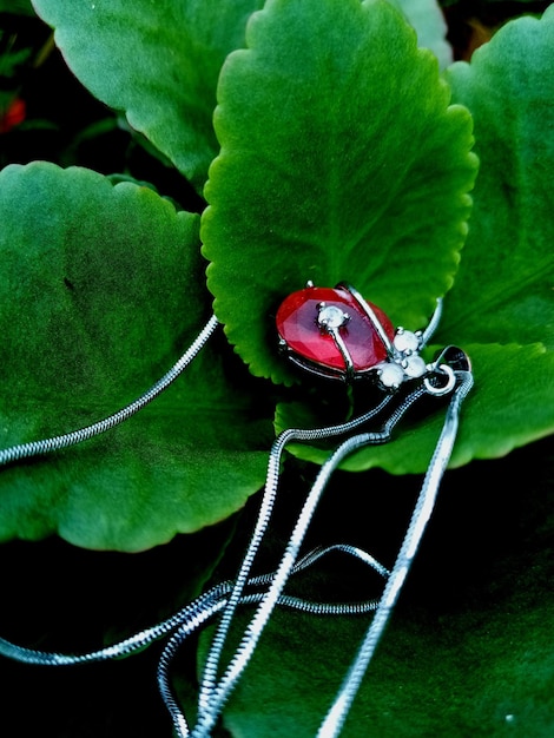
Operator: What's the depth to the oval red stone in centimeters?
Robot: 16.9 centimeters
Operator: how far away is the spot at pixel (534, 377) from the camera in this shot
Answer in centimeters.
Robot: 15.8 centimeters
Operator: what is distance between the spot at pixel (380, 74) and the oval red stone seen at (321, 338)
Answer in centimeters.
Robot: 3.5 centimeters
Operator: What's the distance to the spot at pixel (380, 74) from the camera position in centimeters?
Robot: 16.7 centimeters
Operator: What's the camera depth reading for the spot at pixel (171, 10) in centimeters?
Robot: 18.1 centimeters
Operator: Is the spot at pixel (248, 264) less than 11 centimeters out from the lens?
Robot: no
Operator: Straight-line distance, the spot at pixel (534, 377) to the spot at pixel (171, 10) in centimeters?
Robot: 7.3 centimeters
